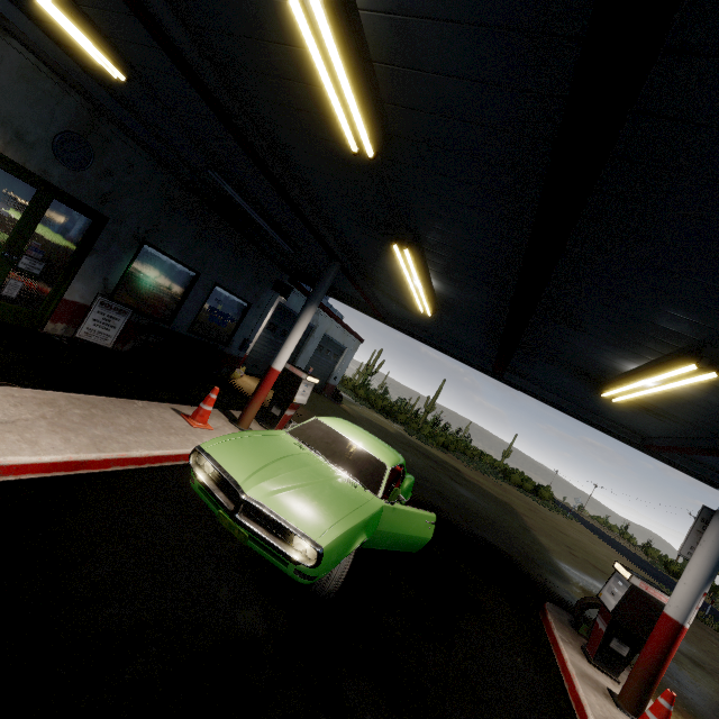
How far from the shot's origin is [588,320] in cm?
442

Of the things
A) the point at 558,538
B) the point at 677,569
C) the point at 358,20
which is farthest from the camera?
the point at 677,569

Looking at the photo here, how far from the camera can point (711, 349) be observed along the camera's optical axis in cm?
354

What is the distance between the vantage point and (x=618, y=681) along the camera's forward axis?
5.43 meters

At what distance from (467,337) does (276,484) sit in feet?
19.8

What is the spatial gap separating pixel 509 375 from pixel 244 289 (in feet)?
26.2

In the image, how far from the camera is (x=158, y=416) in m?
5.65

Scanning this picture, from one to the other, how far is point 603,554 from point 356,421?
1898 cm

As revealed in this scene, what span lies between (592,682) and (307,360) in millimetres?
15026

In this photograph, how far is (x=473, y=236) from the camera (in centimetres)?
400

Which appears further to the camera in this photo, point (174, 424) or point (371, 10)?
point (174, 424)

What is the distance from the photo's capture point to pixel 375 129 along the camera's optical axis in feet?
9.90

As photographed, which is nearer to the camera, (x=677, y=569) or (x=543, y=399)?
(x=543, y=399)

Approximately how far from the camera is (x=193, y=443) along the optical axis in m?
5.41

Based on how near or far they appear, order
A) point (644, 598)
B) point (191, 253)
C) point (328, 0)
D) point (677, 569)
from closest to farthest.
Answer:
point (328, 0)
point (644, 598)
point (191, 253)
point (677, 569)

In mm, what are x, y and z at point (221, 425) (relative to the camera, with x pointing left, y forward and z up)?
(2600, 6793, -1242)

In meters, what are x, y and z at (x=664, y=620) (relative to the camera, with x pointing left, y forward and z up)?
(-4.13, 4.86, -3.53)

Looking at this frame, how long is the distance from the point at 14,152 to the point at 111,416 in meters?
4.43

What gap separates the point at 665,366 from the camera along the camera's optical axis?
4195mm

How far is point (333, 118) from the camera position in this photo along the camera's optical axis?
3.36 m

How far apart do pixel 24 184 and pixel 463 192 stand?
6979 millimetres

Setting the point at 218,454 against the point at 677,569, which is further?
the point at 677,569

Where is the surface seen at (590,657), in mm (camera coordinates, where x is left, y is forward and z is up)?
(-3637, 5664, -4699)
